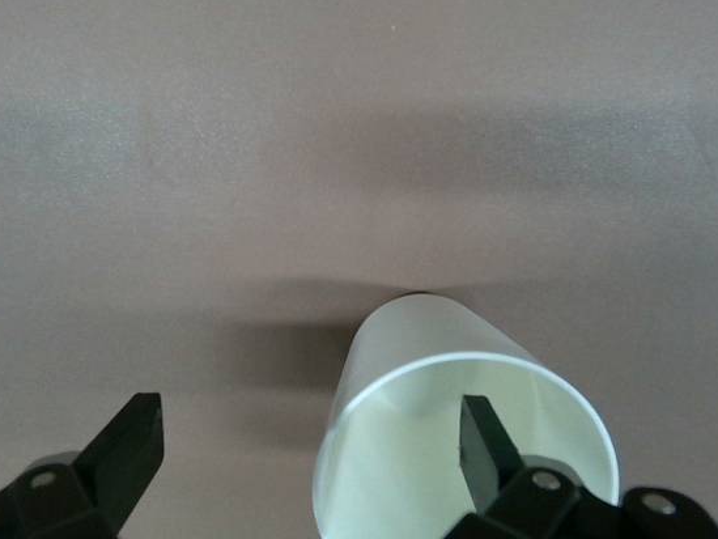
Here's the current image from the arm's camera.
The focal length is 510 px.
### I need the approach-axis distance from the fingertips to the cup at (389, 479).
approx. 0.3 in

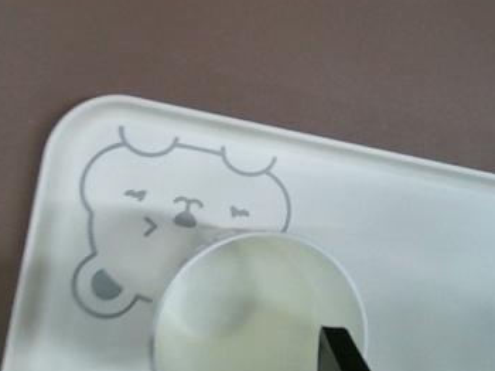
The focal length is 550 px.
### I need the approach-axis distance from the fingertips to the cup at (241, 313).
approx. 4.0 in

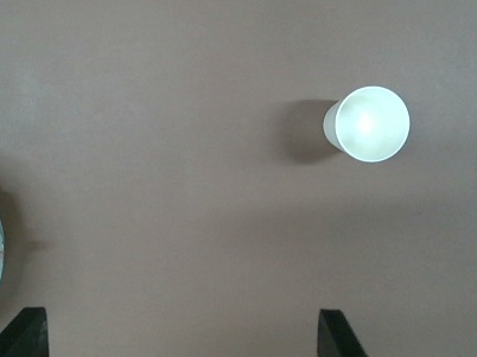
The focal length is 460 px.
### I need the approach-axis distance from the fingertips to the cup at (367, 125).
approx. 14.1 in

